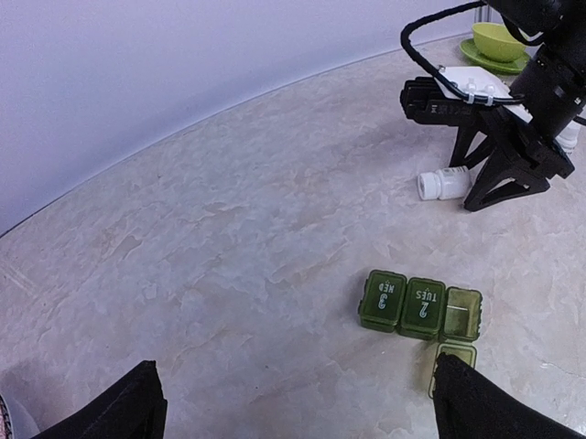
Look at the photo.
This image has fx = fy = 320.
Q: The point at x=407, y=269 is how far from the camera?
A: 25.4 cm
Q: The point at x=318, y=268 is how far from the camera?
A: 27.2 cm
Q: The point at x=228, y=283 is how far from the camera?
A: 27.8 cm
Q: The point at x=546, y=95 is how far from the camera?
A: 17.1 cm
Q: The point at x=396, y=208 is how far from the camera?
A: 29.7 cm
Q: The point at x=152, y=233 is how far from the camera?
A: 33.8 cm
